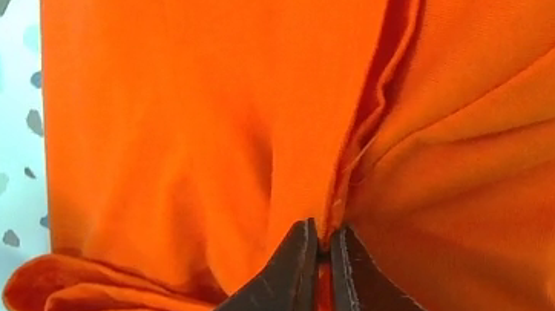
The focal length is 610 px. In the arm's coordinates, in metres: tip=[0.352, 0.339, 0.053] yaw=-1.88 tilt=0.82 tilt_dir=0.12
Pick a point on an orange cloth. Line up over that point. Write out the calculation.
Orange cloth: pixel (417, 17)
Spot straight below the gripper: (357, 218)
Error right in the picture ≈ 0.016 m
Error up in the picture ≈ 0.055 m
Picture right, in the arm's axes = (cos(yaw), sin(yaw)) = (cos(-1.88), sin(-1.88)) = (-0.304, -0.953)
Picture up, in the arm's axes = (-sin(yaw), cos(yaw)) = (0.953, -0.304)
Move = error right · picture right + error up · picture up = 0.016 · (-0.304, -0.953) + 0.055 · (0.953, -0.304) = (0.048, -0.032) m
New position = tip + move = (0.352, 0.339) + (0.048, -0.032) = (0.400, 0.307) m
Distance to move = √(0.048² + (-0.032)²) = 0.058 m
Lined up to begin with (within 0.02 m)? 0.058 ≥ 0.02, so no
